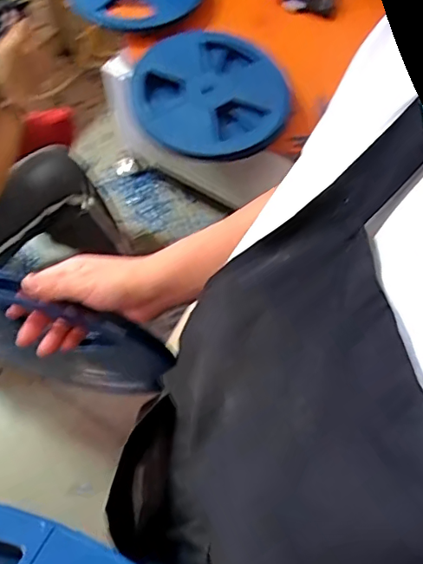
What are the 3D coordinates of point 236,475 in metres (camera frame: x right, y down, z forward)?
(0.014, 0.109, 0.293)

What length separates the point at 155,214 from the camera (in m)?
1.492

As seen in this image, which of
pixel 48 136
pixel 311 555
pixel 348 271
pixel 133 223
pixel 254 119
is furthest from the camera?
pixel 133 223

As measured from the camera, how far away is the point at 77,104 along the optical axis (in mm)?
1569

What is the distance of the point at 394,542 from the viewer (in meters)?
0.206

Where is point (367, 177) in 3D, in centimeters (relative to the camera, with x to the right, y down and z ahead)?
(8.2, -5.5, 27.2)

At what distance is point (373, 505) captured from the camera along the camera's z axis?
213mm

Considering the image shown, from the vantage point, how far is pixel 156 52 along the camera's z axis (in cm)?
103.5

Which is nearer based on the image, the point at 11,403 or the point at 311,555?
the point at 311,555

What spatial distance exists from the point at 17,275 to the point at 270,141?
77.8cm

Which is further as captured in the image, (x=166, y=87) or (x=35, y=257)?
(x=35, y=257)

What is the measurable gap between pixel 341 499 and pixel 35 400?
4.040ft

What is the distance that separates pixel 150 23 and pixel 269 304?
3.306 feet

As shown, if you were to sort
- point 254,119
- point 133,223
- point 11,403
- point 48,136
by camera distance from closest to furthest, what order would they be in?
point 254,119 < point 48,136 < point 11,403 < point 133,223

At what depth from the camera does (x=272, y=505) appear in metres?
0.260

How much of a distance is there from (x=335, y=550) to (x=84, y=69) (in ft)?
5.413

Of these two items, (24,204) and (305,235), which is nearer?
(305,235)

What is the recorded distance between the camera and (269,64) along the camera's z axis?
103.7 cm

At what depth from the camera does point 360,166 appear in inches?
10.87

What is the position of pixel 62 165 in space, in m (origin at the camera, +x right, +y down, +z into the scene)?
(-0.299, -0.235, 1.053)

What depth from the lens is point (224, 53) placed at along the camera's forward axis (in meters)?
1.049

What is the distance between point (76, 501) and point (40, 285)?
89.6 centimetres

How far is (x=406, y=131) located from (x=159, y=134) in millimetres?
735
